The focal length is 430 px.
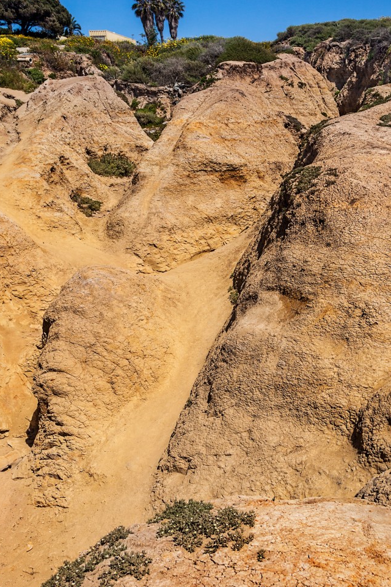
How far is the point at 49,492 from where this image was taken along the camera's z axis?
10352mm

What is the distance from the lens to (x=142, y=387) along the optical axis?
12.4m

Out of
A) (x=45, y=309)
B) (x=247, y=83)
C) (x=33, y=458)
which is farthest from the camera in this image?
(x=247, y=83)

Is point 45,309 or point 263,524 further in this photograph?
point 45,309

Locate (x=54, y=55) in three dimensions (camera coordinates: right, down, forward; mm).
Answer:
(-9254, -15791, 30364)

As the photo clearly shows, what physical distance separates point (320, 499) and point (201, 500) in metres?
2.57

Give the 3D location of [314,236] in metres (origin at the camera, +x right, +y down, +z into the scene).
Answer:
(3.20, -1.51, 11.35)

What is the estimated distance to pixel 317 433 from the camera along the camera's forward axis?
8407 millimetres

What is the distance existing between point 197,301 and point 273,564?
1068 cm

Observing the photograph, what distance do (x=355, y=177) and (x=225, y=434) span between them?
25.0 feet

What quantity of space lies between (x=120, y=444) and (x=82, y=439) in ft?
3.09

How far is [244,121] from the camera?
799 inches

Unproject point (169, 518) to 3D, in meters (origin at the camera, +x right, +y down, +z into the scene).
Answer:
(-0.41, 3.71, 7.09)

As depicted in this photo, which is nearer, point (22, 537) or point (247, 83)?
point (22, 537)

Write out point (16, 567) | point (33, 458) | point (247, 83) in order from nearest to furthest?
point (16, 567)
point (33, 458)
point (247, 83)

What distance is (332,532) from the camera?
17.9 feet

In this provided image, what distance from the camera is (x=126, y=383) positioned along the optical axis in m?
12.2

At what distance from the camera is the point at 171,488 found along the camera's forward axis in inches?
374

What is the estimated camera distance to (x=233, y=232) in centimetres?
1844

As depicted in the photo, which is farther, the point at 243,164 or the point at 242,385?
the point at 243,164

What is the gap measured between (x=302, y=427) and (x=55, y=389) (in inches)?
251

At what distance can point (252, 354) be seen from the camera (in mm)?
10283

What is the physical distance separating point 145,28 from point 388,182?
4820 cm
